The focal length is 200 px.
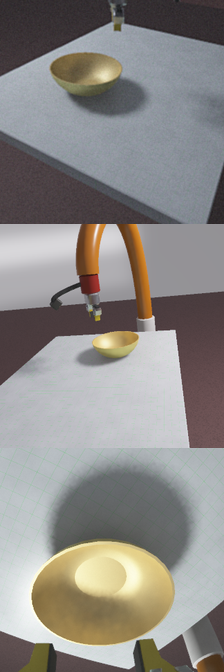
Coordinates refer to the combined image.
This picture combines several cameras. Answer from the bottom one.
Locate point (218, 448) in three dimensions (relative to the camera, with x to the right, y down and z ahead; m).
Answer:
(0.122, -0.130, 0.185)

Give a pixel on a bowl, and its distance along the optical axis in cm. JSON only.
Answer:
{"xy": [101, 592], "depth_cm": 28.4}

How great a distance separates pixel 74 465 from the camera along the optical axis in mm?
189

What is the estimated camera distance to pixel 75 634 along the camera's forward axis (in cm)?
27.0

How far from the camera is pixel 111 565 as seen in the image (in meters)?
0.259

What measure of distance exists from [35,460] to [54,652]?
18.0cm

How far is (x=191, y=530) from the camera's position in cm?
24.3

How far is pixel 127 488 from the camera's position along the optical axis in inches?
8.23

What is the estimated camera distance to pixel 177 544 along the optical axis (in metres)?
0.254

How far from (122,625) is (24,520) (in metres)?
0.198

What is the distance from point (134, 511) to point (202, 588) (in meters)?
0.176

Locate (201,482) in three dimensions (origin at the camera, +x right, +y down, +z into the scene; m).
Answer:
(0.104, -0.092, 0.208)

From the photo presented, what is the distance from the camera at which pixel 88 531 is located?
23.4 cm

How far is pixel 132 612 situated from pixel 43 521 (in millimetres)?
176

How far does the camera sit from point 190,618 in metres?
0.346
